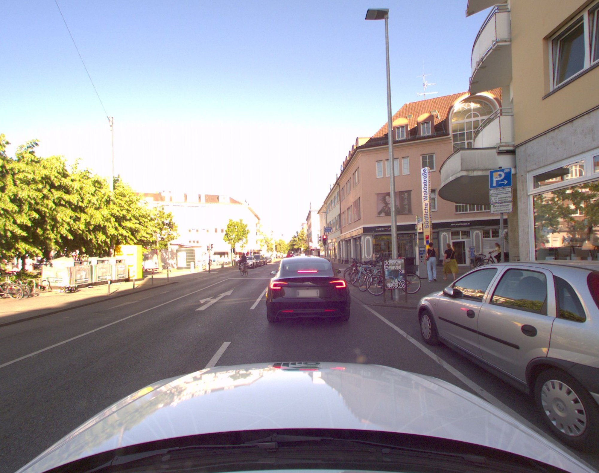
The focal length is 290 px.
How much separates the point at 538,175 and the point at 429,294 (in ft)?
21.1

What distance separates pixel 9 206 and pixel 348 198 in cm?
2920

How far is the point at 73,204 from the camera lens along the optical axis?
15363 millimetres

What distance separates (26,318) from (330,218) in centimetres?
4484

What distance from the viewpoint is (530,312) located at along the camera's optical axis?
2701 mm

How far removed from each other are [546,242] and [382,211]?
1893cm

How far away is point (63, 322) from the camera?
7156 mm

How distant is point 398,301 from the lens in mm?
8504

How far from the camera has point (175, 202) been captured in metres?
78.1

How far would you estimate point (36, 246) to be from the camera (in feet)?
44.8

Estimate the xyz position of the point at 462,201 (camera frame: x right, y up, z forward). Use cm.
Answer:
(772, 161, 1408)

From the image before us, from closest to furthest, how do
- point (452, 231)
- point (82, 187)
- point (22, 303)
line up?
1. point (22, 303)
2. point (82, 187)
3. point (452, 231)

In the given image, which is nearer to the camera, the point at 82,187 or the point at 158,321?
the point at 158,321

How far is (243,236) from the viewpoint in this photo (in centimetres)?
5359

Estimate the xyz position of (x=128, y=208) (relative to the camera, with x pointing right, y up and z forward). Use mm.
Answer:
(-11825, 1882, 19883)

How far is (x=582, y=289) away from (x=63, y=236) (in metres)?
20.8

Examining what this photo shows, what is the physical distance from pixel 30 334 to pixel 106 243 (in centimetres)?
1405

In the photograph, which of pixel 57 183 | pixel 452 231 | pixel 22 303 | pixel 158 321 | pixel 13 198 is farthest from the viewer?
pixel 452 231

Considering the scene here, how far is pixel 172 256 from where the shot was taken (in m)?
41.9

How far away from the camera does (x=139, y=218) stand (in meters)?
21.2

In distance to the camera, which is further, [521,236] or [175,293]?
[175,293]

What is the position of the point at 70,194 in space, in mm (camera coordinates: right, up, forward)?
(-12034, 2157, 15063)

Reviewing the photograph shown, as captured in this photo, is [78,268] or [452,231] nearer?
[78,268]
